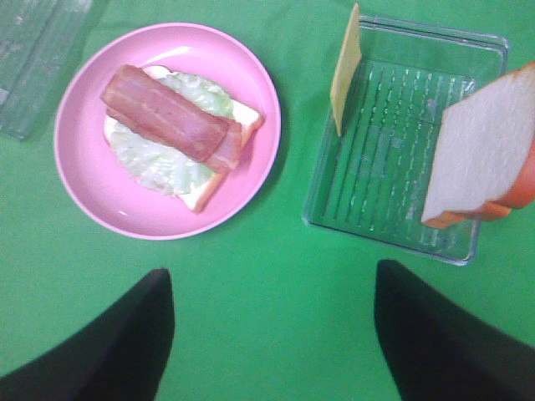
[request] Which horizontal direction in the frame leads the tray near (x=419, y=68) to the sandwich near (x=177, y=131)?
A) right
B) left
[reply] B
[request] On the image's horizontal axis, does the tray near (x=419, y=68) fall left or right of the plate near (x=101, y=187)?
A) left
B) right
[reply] B
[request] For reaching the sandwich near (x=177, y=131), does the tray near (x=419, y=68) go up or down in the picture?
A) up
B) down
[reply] B
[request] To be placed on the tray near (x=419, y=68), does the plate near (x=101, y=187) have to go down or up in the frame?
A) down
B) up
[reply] B
